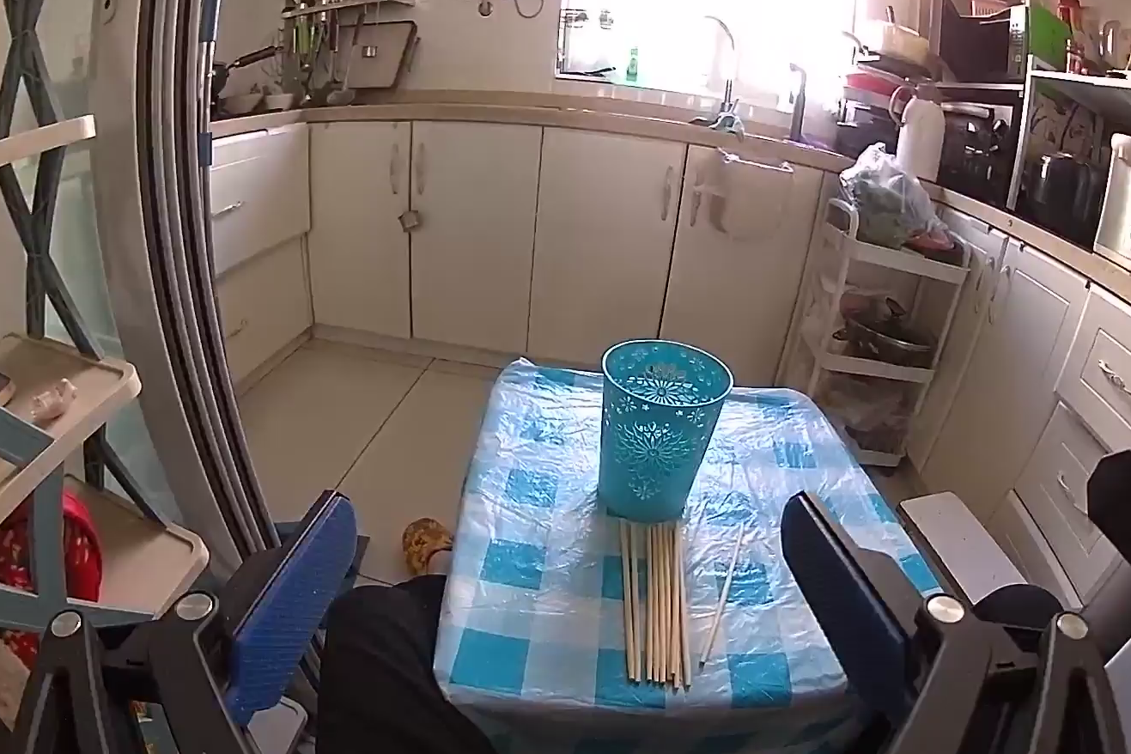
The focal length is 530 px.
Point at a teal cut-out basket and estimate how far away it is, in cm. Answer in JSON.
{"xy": [653, 465], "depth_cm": 49.1}
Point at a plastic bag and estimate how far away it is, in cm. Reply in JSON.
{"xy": [896, 209], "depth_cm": 97.2}
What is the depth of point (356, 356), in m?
1.61
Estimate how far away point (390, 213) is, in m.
1.43
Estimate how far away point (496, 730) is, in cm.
33.5
